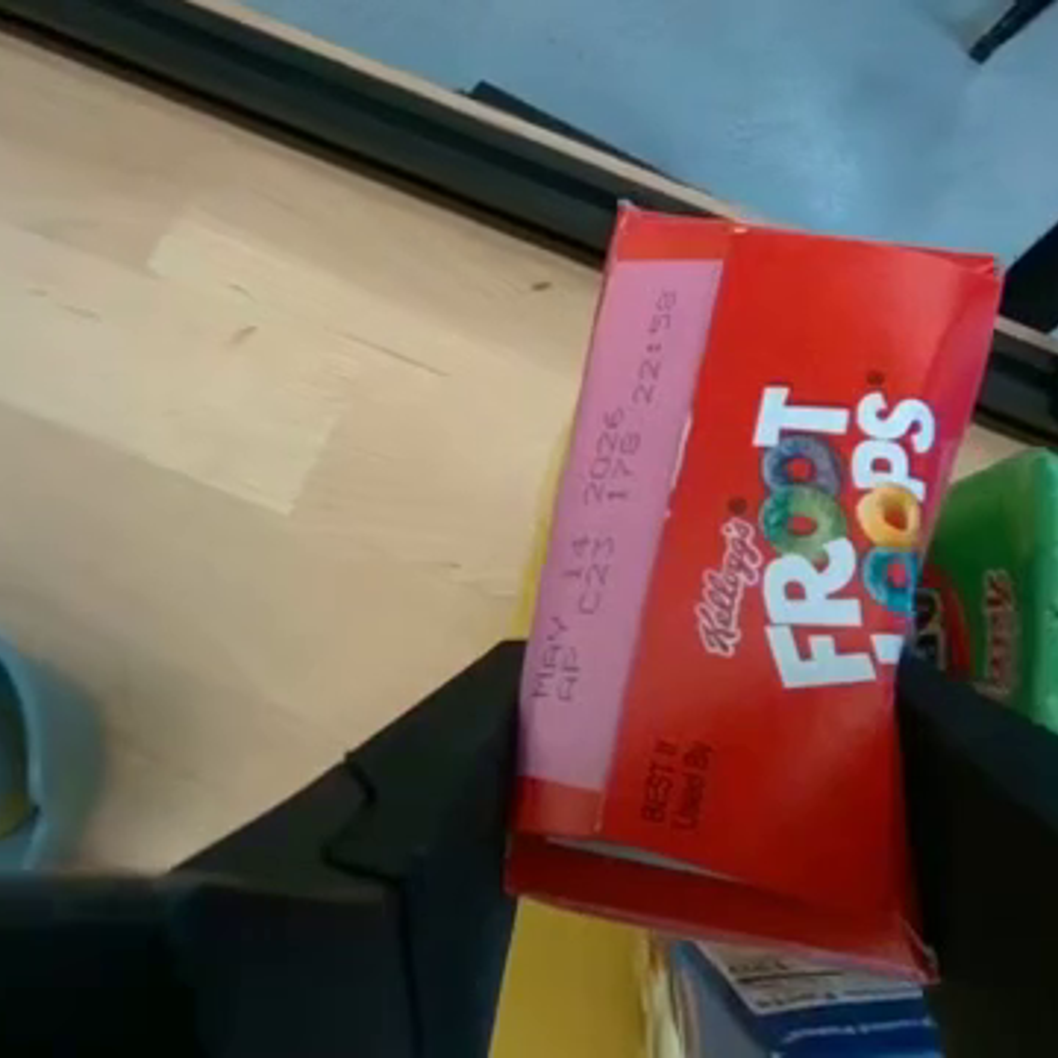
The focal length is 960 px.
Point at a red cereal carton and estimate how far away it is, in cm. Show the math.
Location: (789, 348)
Edge pixels: (713, 936), (786, 235)
Apparent size = sqrt((786 - 713)^2 + (936 - 235)^2) = 705 px
Real size ≈ 6.9 cm
Depth = focal length * real size / apparent size = 960 * 6.9 / 705 = 9.4 cm
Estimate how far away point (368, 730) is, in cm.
24.3
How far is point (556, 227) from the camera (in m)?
0.27
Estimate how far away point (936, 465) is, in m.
0.09
